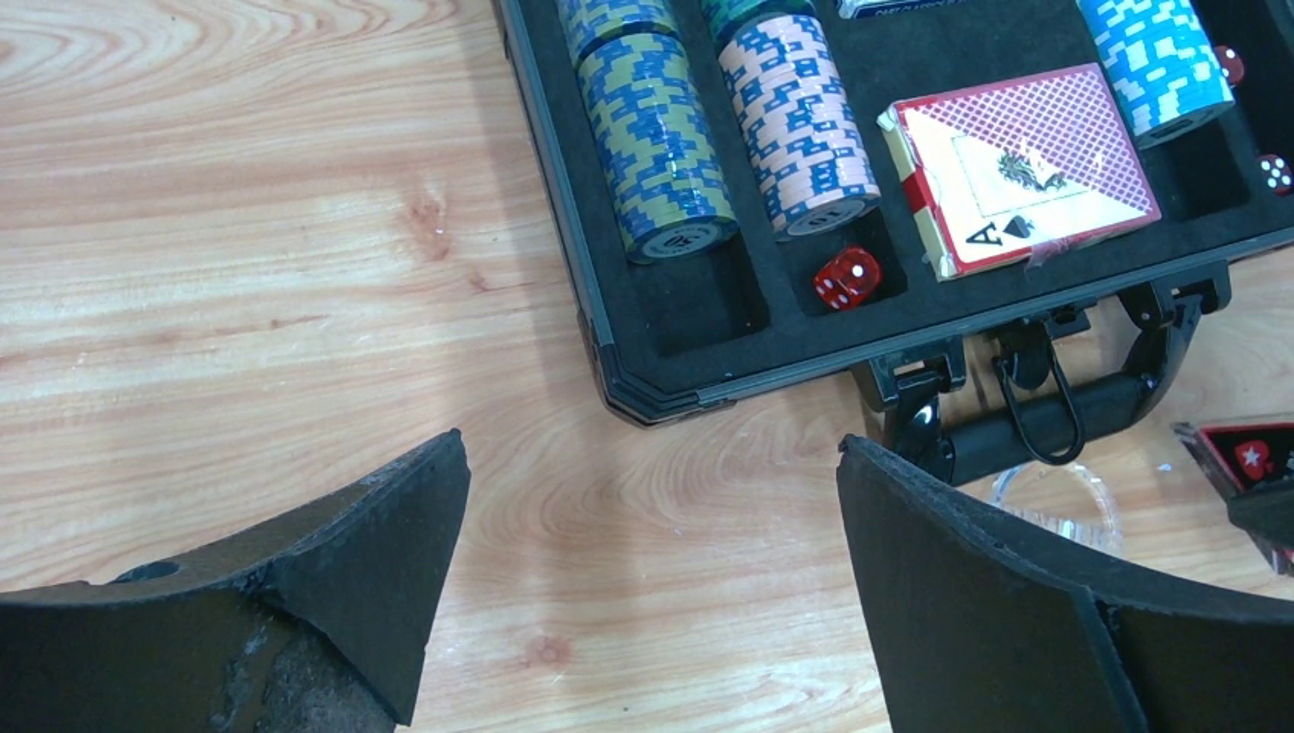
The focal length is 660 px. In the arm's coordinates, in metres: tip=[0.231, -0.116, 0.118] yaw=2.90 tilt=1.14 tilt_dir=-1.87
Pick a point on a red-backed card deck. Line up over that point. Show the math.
Red-backed card deck: at (1012, 151)
Spot straight below the gripper: (617, 485)
Error right in the image ≈ 0.134 m
Error up in the image ≈ 0.115 m
Image right, in the arm's axes = (cos(yaw), sin(yaw)) = (cos(2.90), sin(2.90)) = (-0.971, 0.239)
Image up, in the arm's axes = (-sin(yaw), cos(yaw)) = (-0.239, -0.971)
Move = error right · image right + error up · image up = 0.134 · (-0.971, 0.239) + 0.115 · (-0.239, -0.971) = (-0.158, -0.080) m
Goal = tip + move = (0.231, -0.116) + (-0.158, -0.080) = (0.073, -0.196) m
Distance to move = √((-0.158)² + (-0.080)²) = 0.177 m
Lined up before the move (within 0.02 m)? 0.177 ≥ 0.02, so no
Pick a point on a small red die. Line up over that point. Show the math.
Small red die: at (847, 281)
Spot straight below the gripper: (617, 485)
Error right in the image ≈ 0.076 m
Error up in the image ≈ 0.068 m
Image right, in the arm's axes = (cos(yaw), sin(yaw)) = (cos(2.90), sin(2.90)) = (-0.971, 0.239)
Image up, in the arm's axes = (-sin(yaw), cos(yaw)) = (-0.239, -0.971)
Move = error right · image right + error up · image up = 0.076 · (-0.971, 0.239) + 0.068 · (-0.239, -0.971) = (-0.090, -0.048) m
Goal = tip + move = (0.231, -0.116) + (-0.090, -0.048) = (0.141, -0.164) m
Distance to move = √((-0.090)² + (-0.048)²) = 0.102 m
Lined up before the move (within 0.02 m)? 0.102 ≥ 0.02, so no
